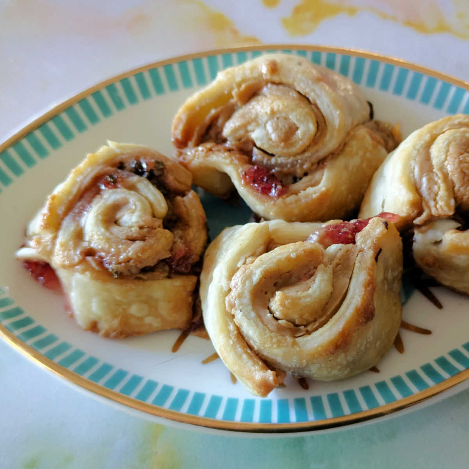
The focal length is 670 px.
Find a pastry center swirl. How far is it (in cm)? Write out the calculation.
Position in the image: (292, 287)
Edge pixels: (229, 309), (353, 265)
Size in pixels = √((353 - 229)² + (309 - 265)²) = 132 px
Real size ≈ 3.4 cm
Depth = focal length · real size / size in pixels = 670 · 3.4 / 132 = 17.3 cm
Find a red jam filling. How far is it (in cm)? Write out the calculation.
Position in the image: (345, 230)
Edge pixels: (307, 239), (398, 215)
Size in pixels = √((398 - 307)² + (239 - 215)²) = 94 px
Real size ≈ 2.5 cm
Depth = focal length · real size / size in pixels = 670 · 2.5 / 94 = 17.8 cm
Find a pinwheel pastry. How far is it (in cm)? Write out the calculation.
Position in the image: (283, 138)
Edge pixels: (174, 120), (384, 155)
Size in pixels = √((384 - 174)² + (155 - 120)²) = 213 px
Real size ≈ 6.6 cm
Depth = focal length · real size / size in pixels = 670 · 6.6 / 213 = 20.8 cm
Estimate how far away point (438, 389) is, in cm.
17.2
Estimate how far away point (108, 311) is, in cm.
19.4
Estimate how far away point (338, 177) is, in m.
0.20
